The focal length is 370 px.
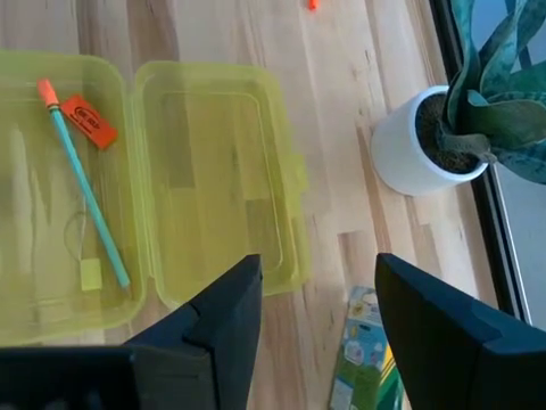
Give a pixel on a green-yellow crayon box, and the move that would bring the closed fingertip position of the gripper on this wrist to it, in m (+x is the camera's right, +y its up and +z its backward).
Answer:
[364,355], offset (0.064, -0.109, -0.203)

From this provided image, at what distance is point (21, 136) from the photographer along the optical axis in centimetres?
31.6

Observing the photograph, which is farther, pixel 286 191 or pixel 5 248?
pixel 286 191

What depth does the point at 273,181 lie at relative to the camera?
1.214 ft

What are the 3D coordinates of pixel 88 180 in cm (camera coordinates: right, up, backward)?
(-15.8, 2.1, -32.4)

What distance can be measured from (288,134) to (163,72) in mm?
134

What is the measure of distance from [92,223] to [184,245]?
3.09 inches

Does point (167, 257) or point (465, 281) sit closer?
point (167, 257)

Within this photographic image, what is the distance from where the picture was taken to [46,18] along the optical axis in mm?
339

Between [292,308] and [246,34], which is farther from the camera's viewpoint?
[246,34]

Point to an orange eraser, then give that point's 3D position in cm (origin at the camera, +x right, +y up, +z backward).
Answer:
[90,119], at (-15.8, 7.4, -32.6)

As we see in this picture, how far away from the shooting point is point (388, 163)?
1.249 feet

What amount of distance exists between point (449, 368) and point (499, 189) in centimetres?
42.4

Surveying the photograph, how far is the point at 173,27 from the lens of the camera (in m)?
0.37

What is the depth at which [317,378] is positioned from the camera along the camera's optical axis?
348mm

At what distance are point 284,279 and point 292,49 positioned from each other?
245 mm

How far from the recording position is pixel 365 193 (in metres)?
0.40

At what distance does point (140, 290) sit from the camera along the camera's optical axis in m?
0.32

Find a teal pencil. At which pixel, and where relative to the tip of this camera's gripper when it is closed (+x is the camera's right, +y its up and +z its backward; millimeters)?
(90, 207), offset (-167, 17, -206)

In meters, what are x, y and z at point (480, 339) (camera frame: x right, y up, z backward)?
(0.034, -0.022, -0.059)
